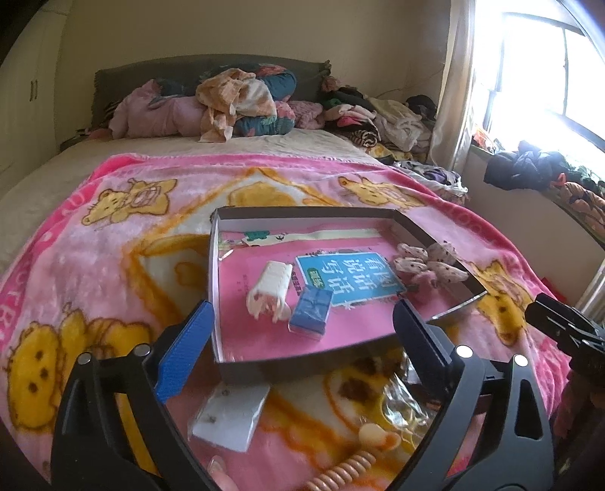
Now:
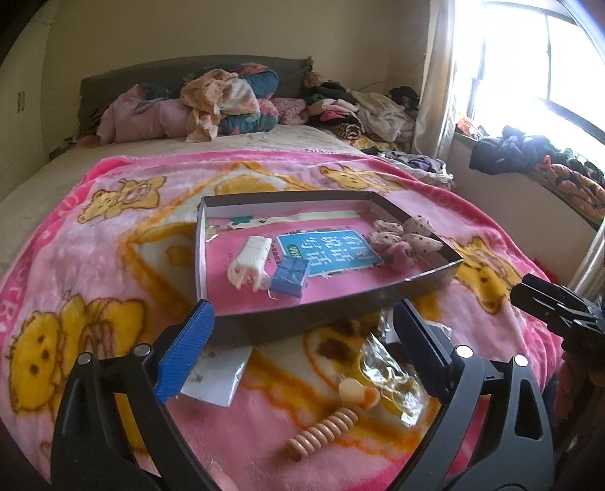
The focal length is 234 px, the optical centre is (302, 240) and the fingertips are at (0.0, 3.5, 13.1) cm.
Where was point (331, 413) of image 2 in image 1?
[349, 456]
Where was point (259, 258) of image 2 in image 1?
[281, 287]
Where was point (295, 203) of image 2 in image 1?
[315, 219]
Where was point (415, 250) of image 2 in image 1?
[440, 280]
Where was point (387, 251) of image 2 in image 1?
[412, 280]
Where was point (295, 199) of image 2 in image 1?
[315, 215]
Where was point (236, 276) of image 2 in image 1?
[255, 304]
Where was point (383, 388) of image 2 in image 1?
[404, 431]
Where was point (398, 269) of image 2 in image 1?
[422, 299]
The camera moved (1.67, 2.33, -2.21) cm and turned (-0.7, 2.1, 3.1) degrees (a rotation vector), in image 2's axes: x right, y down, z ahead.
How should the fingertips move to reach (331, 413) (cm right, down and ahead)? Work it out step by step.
Same point in image 1: (349, 456)
Lens distortion: too large to triangulate
Estimated depth ≈ 13.6 cm
Right of the camera ≈ 2.2 cm
Down from the camera ≈ 12.7 cm
Offset = (right, down, depth) - fingertips = (2.2, 12.7, 13.6) - (0.0, 3.5, 13.1) = (2.2, 9.2, 0.5) cm
Between the fingers? no
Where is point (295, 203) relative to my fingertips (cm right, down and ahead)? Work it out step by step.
Same point in image 1: (315, 219)
Lens distortion: small
Without the rotation = (315, 219) rotated by (0.7, -2.1, -3.1) degrees = (305, 216)
Disparity in y = 216 - 203 = 13 px
Pixels from centre = 216 - 240 = -24 px
Depth = (focal length · move down - pixels from centre · move ahead) / disparity = (234 · 2.33 - (-24) · (-2.21)) / 13 = (545.22 - 53.04) / 13 = 492.18 / 13 = 37.9 cm
Right of the camera = (x - centre x) · depth / focal length = (295 - 302) · 37.9 / 234 = -1.1 cm
Down from the camera = (y - centre y) · depth / focal length = (203 - 240) · 37.9 / 234 = -6.0 cm
Offset = (right, down, depth) - fingertips = (-1.1, -6.0, 37.9) - (0.0, 3.5, 13.1) = (-1.1, -9.5, 24.8) cm
Between the fingers? no
